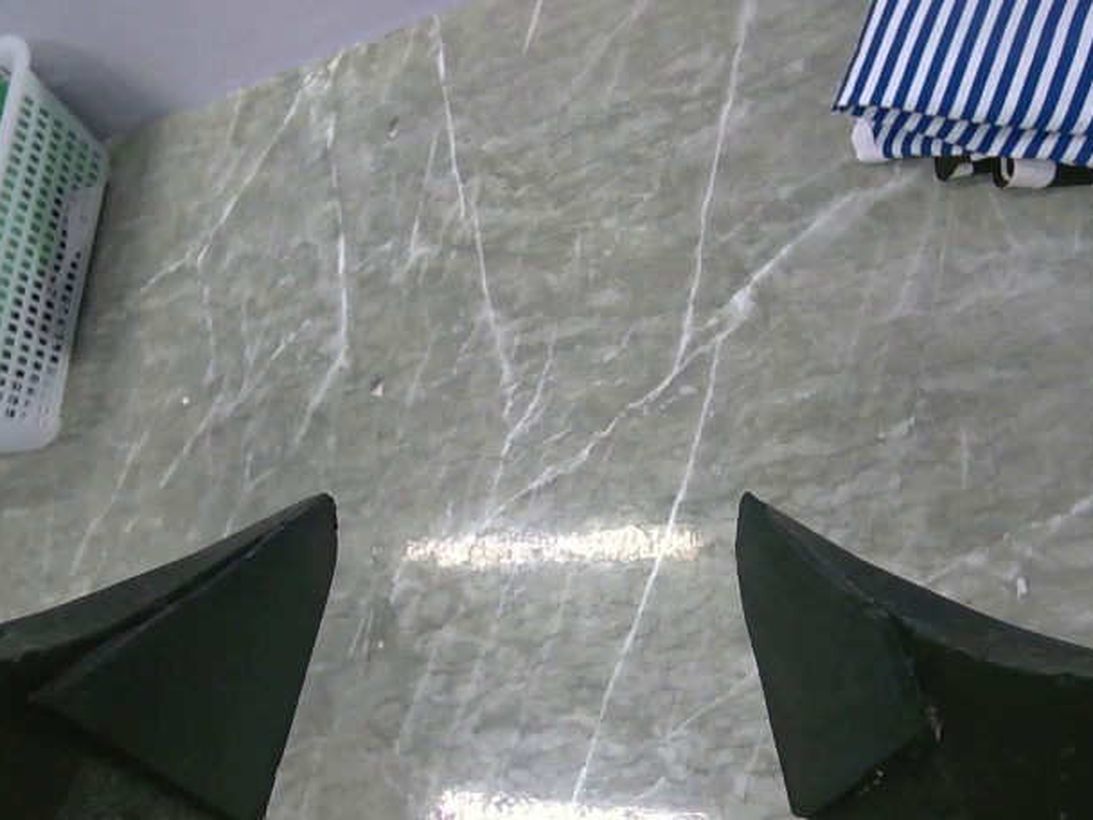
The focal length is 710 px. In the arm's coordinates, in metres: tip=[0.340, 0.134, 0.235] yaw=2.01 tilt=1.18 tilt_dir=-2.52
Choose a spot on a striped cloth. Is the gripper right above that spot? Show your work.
Striped cloth: at (984, 80)
Spot straight below the gripper: (734, 579)
Error right in the picture: about 0.131 m
Error up in the picture: about 0.208 m
Picture right, in the arm's axes = (cos(yaw), sin(yaw)) = (cos(2.01), sin(2.01)) = (-0.425, 0.905)
Picture up, in the arm's axes = (-sin(yaw), cos(yaw)) = (-0.905, -0.425)
Move = error right * picture right + error up * picture up = 0.131 * (-0.425, 0.905) + 0.208 * (-0.905, -0.425) = (-0.244, 0.030) m
Target = tip + move = (0.340, 0.134) + (-0.244, 0.030) = (0.096, 0.164) m
Length of the move = sqrt((-0.244)^2 + 0.030^2) = 0.246 m
Lined up (within 0.02 m)? 0.246 >= 0.02, so no
